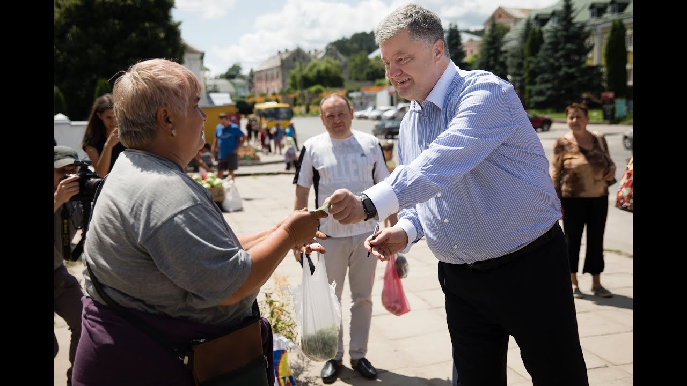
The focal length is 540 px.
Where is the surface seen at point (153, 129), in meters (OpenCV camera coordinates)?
(-0.66, -0.22, 1.88)

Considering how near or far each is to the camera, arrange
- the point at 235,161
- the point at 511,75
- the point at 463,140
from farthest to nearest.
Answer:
the point at 511,75
the point at 235,161
the point at 463,140

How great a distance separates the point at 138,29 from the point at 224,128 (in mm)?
21989

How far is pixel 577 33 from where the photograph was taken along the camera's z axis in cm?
4512

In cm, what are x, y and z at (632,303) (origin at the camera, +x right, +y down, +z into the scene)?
(305, 117, 567)

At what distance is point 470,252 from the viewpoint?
243 centimetres

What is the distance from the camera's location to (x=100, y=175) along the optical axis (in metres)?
4.48

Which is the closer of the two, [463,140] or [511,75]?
[463,140]

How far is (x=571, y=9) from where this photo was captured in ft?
147

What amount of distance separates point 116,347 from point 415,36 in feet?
5.76

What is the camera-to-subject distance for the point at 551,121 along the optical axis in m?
36.8

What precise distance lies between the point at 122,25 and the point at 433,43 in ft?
109

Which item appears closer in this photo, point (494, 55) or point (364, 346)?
point (364, 346)

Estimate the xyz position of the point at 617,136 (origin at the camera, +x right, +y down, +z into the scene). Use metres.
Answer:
(15.10, -3.12, 29.61)

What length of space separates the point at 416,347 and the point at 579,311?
1896mm

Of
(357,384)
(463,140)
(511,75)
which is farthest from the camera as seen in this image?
(511,75)

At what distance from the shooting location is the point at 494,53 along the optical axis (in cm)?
5922

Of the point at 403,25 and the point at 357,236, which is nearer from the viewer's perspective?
the point at 403,25

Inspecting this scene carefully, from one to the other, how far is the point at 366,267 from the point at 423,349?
0.92 m

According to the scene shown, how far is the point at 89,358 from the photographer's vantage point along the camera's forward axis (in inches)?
73.3

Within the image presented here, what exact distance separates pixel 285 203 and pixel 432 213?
10.2 m

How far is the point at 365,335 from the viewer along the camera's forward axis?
4.28m

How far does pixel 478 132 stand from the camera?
2.27 meters
